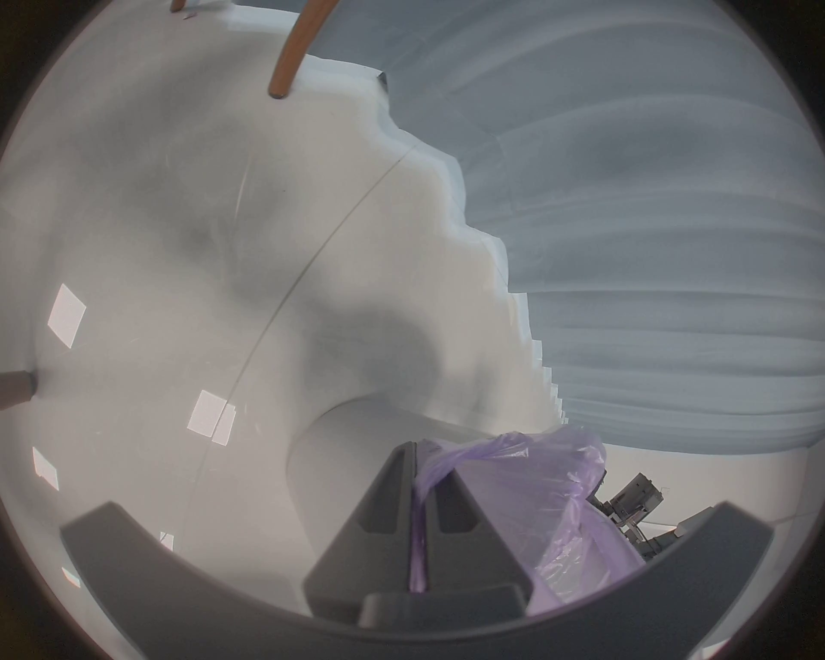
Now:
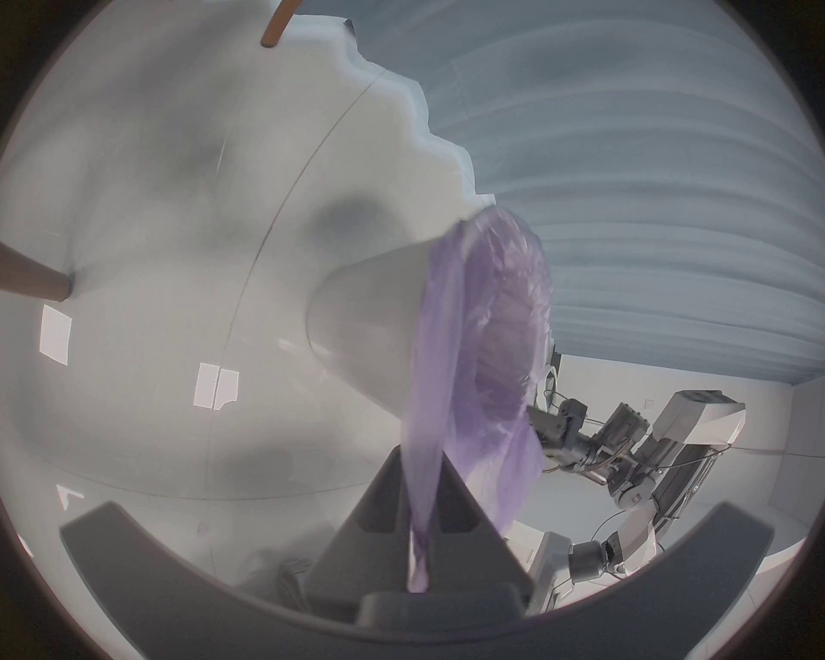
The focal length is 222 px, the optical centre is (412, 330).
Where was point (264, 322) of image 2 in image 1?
[237, 472]
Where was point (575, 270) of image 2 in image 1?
[604, 371]
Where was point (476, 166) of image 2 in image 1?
[512, 263]
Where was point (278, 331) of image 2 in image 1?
[254, 481]
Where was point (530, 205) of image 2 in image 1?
[566, 307]
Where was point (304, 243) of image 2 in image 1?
[291, 381]
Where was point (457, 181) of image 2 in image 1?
[489, 279]
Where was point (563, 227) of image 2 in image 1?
[599, 333]
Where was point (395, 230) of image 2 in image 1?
[412, 351]
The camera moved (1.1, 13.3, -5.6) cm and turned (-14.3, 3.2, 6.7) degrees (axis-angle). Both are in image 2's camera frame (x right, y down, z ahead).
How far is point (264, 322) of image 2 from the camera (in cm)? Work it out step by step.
Match in image 1: (237, 472)
Lens distortion: too large to triangulate
Depth ≈ 24.7 cm
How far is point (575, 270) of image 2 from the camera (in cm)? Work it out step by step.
Match in image 1: (604, 371)
Lens distortion: too large to triangulate
Depth ≈ 68.8 cm
